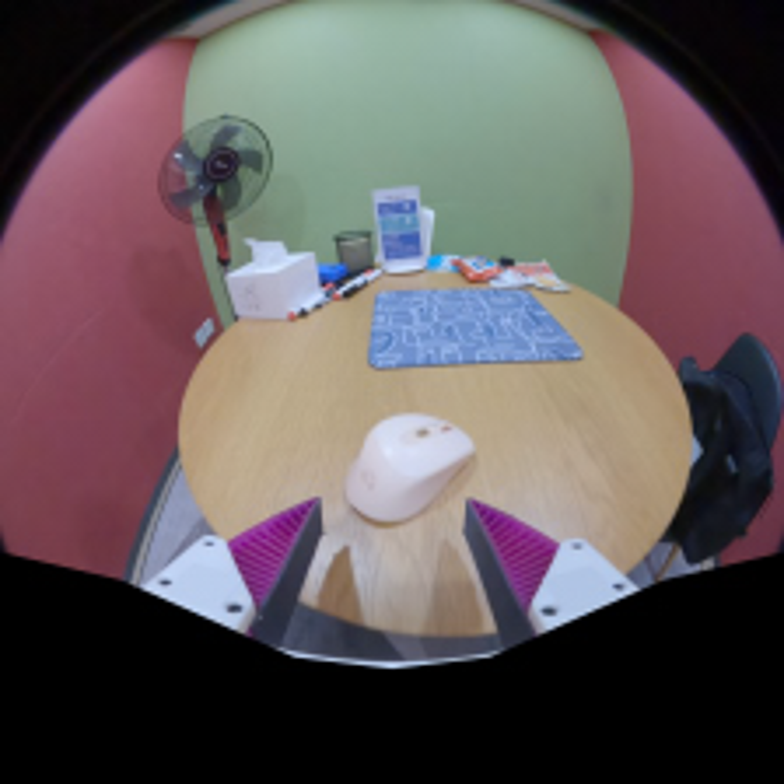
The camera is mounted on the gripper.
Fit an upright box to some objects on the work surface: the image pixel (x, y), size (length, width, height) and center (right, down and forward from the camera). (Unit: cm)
- white computer mouse: [400, 463], [10.1, 6.2, 4.2], [1.2, 5.7, 23.6] cm

